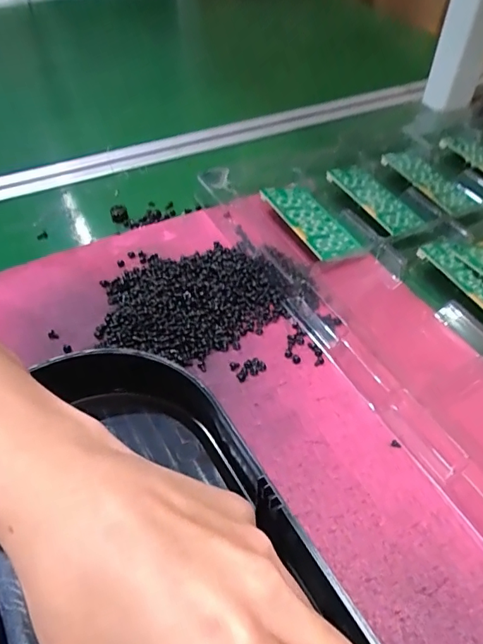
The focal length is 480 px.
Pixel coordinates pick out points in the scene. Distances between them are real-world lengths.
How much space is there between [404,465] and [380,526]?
0.126ft

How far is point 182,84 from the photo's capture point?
32.67 inches

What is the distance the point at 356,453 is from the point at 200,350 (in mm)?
114

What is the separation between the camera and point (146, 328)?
12.44 inches

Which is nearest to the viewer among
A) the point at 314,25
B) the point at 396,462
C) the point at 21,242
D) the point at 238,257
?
the point at 396,462

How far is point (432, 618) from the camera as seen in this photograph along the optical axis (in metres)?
0.22

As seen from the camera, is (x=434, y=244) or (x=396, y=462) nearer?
(x=396, y=462)

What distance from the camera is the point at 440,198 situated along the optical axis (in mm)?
418

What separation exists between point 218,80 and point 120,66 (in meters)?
0.44

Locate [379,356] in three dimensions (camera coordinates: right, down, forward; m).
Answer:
(0.091, 0.023, 0.317)

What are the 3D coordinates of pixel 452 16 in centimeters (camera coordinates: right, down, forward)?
(21.1, -30.6, 48.5)

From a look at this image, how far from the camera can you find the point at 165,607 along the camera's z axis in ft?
0.47

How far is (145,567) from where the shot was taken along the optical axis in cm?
15.0

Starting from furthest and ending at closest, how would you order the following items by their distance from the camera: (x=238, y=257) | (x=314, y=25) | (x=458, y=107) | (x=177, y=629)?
(x=314, y=25), (x=458, y=107), (x=238, y=257), (x=177, y=629)

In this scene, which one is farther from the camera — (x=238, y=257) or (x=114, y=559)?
(x=238, y=257)

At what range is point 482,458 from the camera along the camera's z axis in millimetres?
269

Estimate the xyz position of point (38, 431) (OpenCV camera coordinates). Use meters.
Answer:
(-0.077, 0.042, 0.184)

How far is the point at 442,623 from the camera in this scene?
217 mm

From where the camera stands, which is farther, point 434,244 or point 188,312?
point 434,244

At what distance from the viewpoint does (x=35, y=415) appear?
0.628 ft

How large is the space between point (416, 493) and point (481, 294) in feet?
0.51

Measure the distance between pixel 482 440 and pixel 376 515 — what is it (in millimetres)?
81

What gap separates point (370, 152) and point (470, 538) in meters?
0.35
